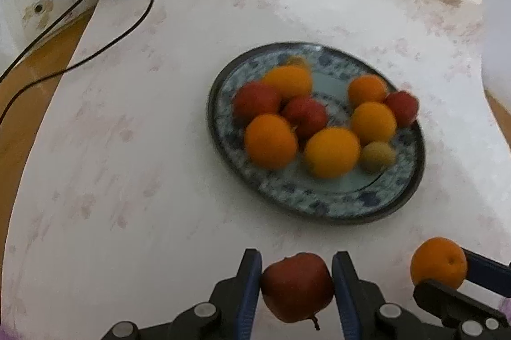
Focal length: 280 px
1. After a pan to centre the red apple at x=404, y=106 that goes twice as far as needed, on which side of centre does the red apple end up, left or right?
left
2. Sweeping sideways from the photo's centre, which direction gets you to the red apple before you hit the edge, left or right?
right
